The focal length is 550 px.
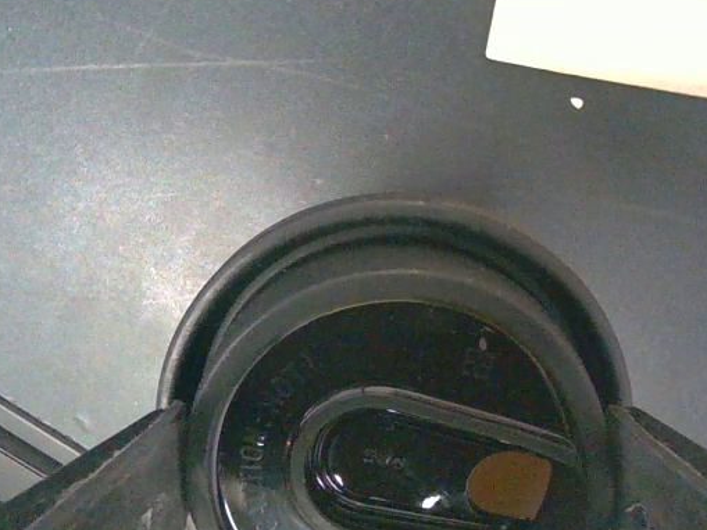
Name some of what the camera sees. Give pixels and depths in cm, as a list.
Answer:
- takeout coffee (389,329): 8.6 cm

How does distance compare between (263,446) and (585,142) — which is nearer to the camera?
(263,446)

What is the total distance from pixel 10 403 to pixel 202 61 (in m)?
0.159

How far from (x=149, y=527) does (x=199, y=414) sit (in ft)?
0.058

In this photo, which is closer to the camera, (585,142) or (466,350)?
(466,350)

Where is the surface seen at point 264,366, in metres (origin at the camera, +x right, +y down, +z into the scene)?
(-0.014, 0.016, 0.087)

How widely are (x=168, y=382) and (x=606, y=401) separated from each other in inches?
3.12

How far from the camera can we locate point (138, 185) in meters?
0.207

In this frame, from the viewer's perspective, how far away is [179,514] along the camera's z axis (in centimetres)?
9.4

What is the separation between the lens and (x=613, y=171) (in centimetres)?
19.6

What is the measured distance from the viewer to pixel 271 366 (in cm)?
8.7

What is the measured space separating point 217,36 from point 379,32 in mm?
58

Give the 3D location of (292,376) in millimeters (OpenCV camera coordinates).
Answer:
(-10, 18, 88)

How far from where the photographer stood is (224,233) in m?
0.209

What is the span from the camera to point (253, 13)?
192 millimetres

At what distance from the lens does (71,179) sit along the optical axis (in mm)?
209

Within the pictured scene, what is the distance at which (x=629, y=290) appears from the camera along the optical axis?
20.4 centimetres
